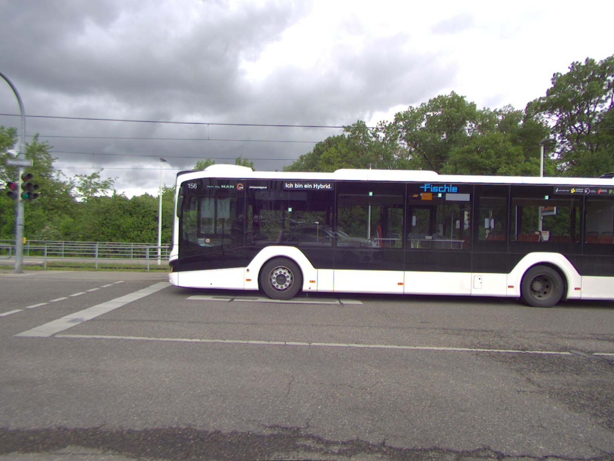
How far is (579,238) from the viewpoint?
9.68m

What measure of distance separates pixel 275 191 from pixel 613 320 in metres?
7.11

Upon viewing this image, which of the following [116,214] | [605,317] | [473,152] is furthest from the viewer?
[473,152]

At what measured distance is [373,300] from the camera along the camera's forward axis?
8.81 metres

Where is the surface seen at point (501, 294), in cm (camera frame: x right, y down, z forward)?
(452, 143, 898)

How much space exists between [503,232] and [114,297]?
29.2ft

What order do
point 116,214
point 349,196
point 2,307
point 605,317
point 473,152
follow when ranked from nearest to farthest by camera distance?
point 2,307 → point 605,317 → point 349,196 → point 116,214 → point 473,152

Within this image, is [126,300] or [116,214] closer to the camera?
[126,300]

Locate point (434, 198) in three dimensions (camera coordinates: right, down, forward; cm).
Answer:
(358, -87, 1077)

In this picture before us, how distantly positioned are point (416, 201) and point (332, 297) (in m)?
3.15

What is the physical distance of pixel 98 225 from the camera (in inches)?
1108

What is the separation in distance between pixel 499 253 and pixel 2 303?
10504mm

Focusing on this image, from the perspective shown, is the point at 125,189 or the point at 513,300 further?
the point at 125,189

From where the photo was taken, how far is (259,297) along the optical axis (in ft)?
28.9

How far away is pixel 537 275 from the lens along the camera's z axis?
914cm

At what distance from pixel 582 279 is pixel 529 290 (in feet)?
3.55

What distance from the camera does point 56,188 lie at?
1341 inches

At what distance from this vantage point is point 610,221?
8.88 m

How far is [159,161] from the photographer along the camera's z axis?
18.4 m

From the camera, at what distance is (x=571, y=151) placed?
57682mm

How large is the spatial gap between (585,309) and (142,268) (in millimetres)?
14018

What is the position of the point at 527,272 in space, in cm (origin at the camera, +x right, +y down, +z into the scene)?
(503, 93, 884)

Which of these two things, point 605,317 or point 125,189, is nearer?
point 605,317
